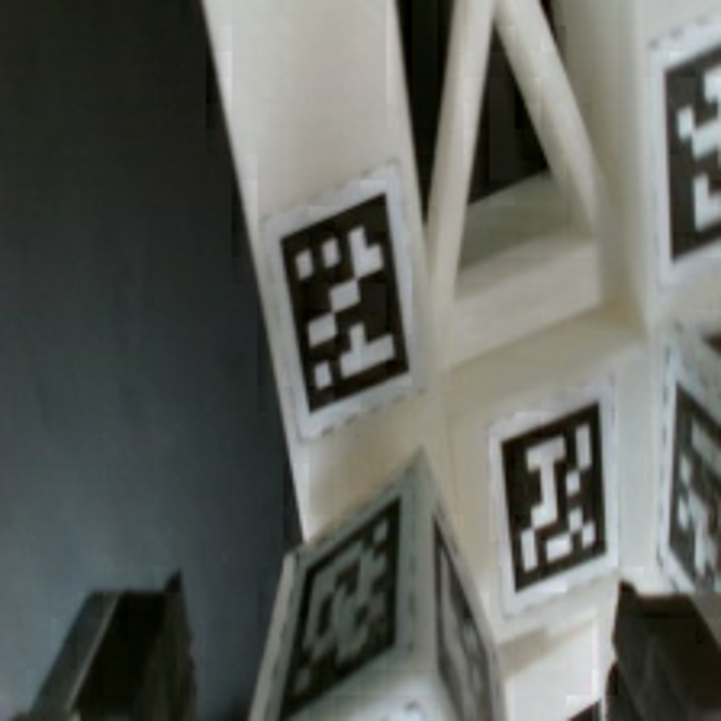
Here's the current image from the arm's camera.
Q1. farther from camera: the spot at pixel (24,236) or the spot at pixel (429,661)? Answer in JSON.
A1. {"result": "spot at pixel (24,236)"}

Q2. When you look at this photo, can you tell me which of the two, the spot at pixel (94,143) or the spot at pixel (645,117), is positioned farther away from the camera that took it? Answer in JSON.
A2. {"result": "spot at pixel (94,143)"}

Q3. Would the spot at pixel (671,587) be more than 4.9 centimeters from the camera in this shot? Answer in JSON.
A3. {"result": true}

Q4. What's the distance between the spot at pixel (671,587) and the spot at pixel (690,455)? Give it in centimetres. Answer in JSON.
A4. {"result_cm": 1.8}

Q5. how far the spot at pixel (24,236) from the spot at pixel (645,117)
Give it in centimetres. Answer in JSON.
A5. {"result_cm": 19.6}

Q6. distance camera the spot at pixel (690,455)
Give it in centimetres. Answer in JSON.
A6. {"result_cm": 9.1}

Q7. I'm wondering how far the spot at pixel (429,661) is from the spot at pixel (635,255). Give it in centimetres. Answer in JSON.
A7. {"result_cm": 6.4}

